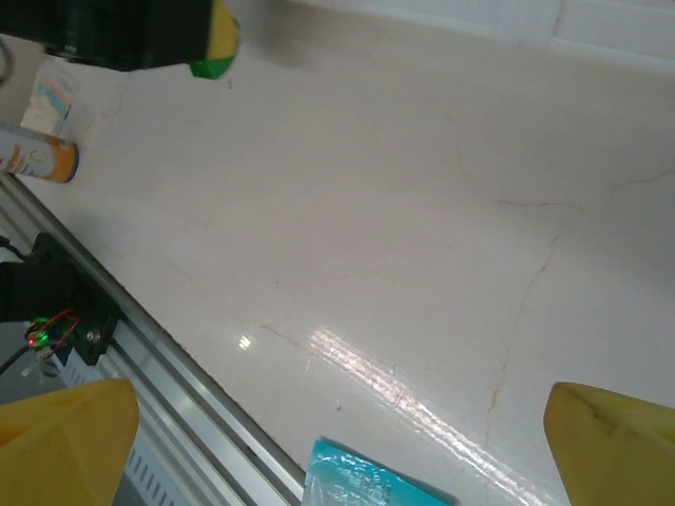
Distance, the surface at (390, 182) to the surface at (217, 257)? Measure in cm.
About 16.6 centimeters.
Give me the range from the camera to the surface at (625, 35). Measure in cm.
About 17.3 centimeters.
Next, the distance between the surface at (625, 35) and the surface at (198, 53). Measure in cm.
About 21.3 centimeters.
the surface at (372, 144) or the surface at (217, 257) nearer to camera
The surface at (372, 144).
Report the depth value at the surface at (198, 53). Measure in cm.
About 23.8 centimeters.
I want to know how far the surface at (390, 182) is from the camera. Measure in cm.
About 27.1 centimeters.
